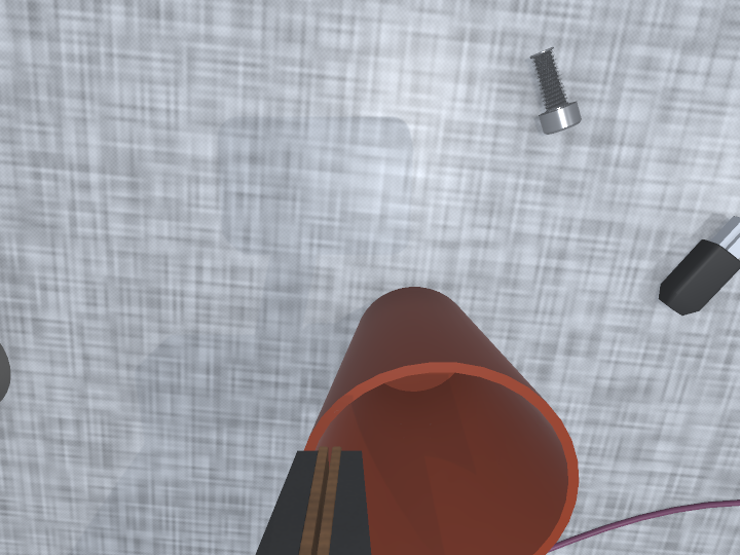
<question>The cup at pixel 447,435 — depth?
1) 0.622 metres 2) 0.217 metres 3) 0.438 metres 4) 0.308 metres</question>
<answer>2) 0.217 metres</answer>
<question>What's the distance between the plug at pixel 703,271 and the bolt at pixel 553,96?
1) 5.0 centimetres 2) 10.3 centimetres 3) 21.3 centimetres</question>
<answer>2) 10.3 centimetres</answer>
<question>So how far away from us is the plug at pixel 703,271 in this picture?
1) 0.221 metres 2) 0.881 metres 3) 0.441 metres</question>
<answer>1) 0.221 metres</answer>
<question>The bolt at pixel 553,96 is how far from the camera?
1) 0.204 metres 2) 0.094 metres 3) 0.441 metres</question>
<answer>1) 0.204 metres</answer>
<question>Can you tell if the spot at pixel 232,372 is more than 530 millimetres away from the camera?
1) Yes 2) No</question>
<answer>2) No</answer>
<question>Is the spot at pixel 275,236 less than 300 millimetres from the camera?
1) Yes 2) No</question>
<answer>1) Yes</answer>
